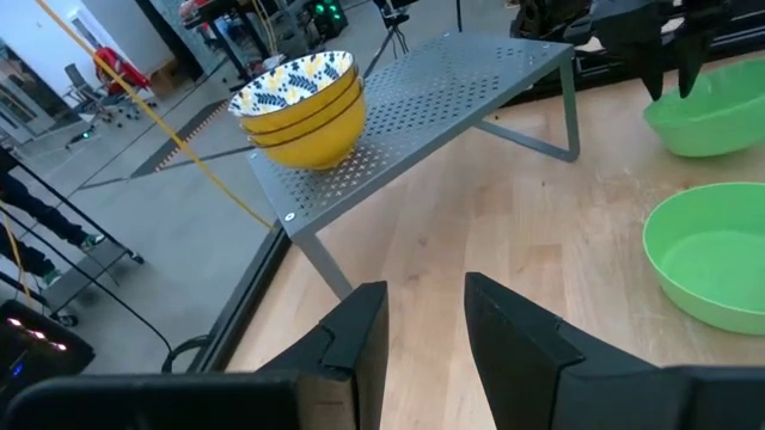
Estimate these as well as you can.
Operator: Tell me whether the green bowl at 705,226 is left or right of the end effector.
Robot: right
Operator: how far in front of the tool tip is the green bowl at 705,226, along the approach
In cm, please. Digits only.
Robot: 19.3
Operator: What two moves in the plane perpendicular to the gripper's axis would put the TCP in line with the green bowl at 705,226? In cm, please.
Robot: 24.8 to the right; 5.6 down
